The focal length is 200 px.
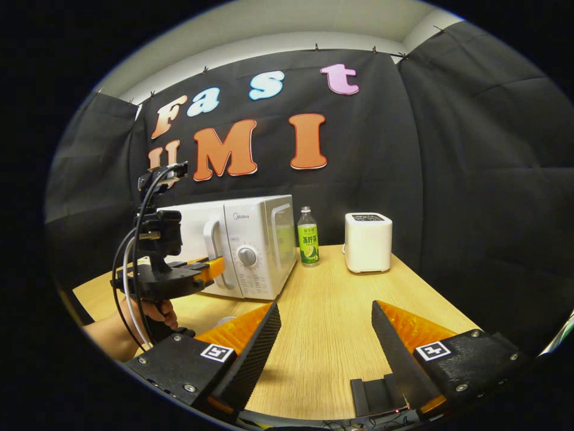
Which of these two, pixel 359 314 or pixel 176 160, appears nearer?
pixel 359 314

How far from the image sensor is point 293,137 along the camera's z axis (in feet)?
2.51

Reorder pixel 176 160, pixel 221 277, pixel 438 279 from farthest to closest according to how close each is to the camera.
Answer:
pixel 176 160 > pixel 438 279 > pixel 221 277

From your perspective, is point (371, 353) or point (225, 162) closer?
point (371, 353)

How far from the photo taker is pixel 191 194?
2.931 feet

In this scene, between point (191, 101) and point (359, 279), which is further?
point (191, 101)

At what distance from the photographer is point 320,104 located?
2.361ft

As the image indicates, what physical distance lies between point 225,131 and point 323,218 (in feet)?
2.21

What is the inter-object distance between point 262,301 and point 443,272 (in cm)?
71.8

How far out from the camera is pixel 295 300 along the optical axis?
393 millimetres

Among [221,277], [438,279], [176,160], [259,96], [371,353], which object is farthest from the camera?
[176,160]

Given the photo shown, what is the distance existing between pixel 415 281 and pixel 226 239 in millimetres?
447

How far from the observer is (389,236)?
0.42 metres

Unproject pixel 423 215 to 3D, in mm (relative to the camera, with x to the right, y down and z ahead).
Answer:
(604, -2, 690)

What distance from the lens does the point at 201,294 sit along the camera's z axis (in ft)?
1.49

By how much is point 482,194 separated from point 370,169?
48.2 centimetres

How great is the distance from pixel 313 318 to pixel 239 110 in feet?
3.24

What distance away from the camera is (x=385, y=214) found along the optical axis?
729 mm

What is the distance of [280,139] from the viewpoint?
77.8 centimetres

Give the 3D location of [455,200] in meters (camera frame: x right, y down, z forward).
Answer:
(0.631, -0.072, 0.507)

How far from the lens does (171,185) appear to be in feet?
2.96

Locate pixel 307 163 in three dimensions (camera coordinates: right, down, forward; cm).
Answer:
(7.9, -24.9, 77.5)

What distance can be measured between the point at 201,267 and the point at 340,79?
3.324 feet
